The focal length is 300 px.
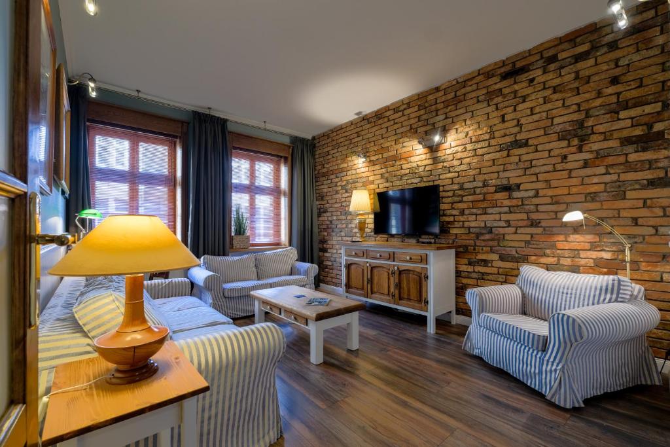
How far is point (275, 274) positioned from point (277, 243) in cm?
101

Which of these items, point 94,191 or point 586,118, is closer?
point 586,118

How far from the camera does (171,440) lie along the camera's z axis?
4.06ft

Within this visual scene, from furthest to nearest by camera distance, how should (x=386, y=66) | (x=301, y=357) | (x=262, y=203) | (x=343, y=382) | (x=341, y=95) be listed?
(x=262, y=203), (x=341, y=95), (x=386, y=66), (x=301, y=357), (x=343, y=382)

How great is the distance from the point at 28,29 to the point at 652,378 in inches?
142

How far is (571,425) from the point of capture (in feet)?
5.76

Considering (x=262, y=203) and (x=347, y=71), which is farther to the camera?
(x=262, y=203)

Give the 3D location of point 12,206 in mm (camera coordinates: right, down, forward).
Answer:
(-621, -33, 587)

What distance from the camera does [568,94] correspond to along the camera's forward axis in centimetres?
281

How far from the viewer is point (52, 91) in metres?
2.00

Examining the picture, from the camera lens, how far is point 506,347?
2316 millimetres

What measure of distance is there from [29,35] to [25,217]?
0.38 m

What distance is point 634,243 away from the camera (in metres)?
2.45

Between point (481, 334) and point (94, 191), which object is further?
point (94, 191)

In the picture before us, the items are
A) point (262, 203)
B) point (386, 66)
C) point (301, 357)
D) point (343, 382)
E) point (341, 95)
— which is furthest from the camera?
point (262, 203)

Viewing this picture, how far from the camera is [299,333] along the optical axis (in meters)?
3.23

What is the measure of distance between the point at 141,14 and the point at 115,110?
1753 millimetres

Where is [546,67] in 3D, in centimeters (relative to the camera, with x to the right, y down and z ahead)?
(204, -151, 295)

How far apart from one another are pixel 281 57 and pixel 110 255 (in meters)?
2.83

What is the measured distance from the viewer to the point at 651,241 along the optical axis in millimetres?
2373

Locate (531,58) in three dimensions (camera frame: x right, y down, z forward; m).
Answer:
(1.96, -1.65, 3.04)

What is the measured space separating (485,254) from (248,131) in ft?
12.9

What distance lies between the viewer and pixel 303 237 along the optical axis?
5.51 meters
